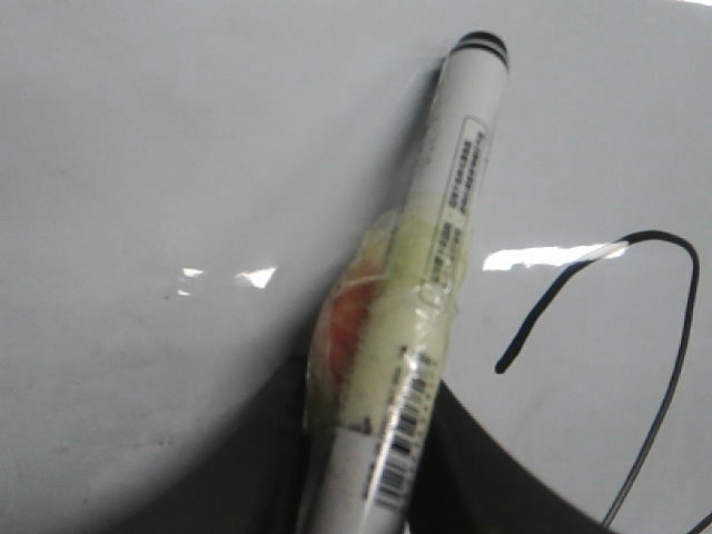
> Measure the straight-line distance from point column 491, row 91 to point column 579, row 194. Give it in millimetres. Reply in plain English.
52 mm
> Which is nearer to us in this shot, point column 579, row 194 or point column 381, row 322? Reply in plain English.
I'd say point column 381, row 322.
> Find the distance between point column 186, row 288 and point column 601, row 72. Give it in millimetres. Reply in plain English.
Looks like 119 mm.
> What's the z-distance of point column 183, row 36 from the camera in millimetres? Reply in plain English.
Depth: 110 mm.
> Is point column 491, row 91 or is point column 601, row 72 the farther one from the camera? Reply in plain English.
The more distant is point column 601, row 72.
> Distance of point column 186, row 288 from the lens in millimetres? Reply in plain English.
Its depth is about 114 mm.
> Estimate the camera's range to point column 462, row 258. Give it in millimetres. Reply in plain English.
That's 99 mm.
> I'm wondering how far point column 381, row 322 is from point column 462, row 258. Give it in millimetres. Reply in plain English.
About 20 mm apart.
